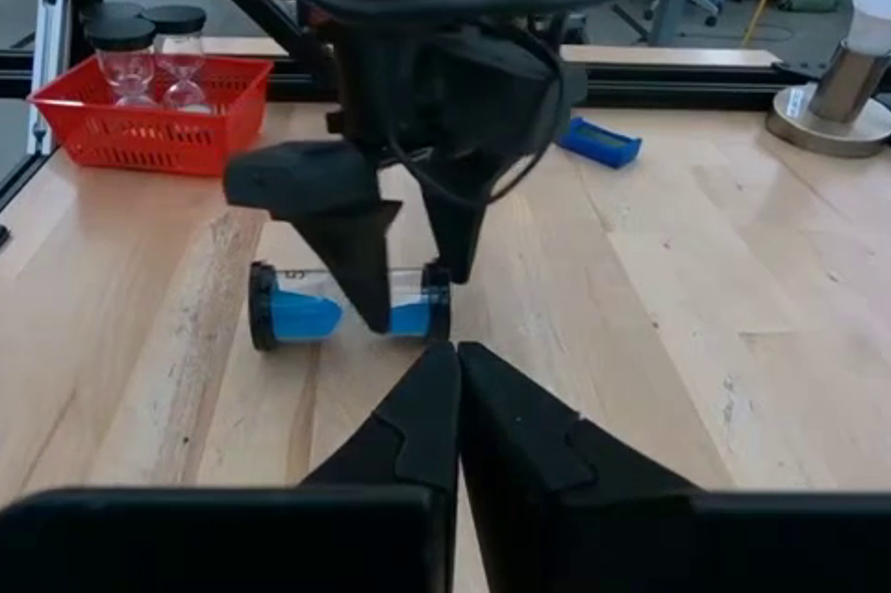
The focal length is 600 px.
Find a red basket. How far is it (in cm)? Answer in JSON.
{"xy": [156, 139], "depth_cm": 43.9}
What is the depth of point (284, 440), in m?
0.275
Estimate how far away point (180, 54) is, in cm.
46.1
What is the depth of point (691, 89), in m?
0.575
